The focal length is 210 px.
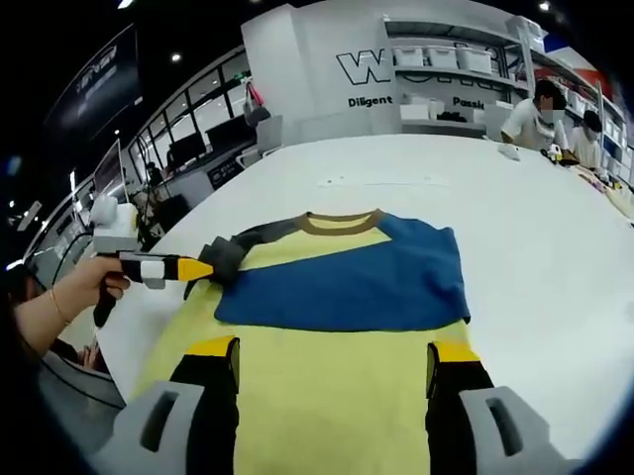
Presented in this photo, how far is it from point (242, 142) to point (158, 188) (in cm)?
132.6

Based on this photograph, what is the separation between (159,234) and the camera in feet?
7.11

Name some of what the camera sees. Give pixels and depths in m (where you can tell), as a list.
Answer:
- garment (337, 287): 0.232 m
- dark grey sleeve (243, 247): 0.311 m
- white table (535, 257)

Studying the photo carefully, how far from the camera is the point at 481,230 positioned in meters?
0.26

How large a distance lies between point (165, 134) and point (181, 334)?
17.735ft

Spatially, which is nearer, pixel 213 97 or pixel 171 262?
pixel 171 262

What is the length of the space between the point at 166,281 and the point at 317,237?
309mm

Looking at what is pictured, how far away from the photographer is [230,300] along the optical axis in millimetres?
245

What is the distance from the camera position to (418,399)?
122mm

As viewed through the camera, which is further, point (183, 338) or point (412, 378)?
point (183, 338)

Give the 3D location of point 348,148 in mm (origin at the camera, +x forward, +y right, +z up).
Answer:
(739, 74, 381)

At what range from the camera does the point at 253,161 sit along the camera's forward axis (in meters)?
2.12

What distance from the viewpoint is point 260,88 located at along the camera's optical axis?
194.3 centimetres

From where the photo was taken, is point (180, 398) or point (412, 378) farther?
point (412, 378)

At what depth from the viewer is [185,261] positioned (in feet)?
0.76

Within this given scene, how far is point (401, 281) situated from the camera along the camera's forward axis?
21.9cm

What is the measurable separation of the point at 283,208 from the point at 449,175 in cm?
38.8

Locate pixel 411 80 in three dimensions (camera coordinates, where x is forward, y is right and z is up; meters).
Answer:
(1.713, 0.965, 1.956)
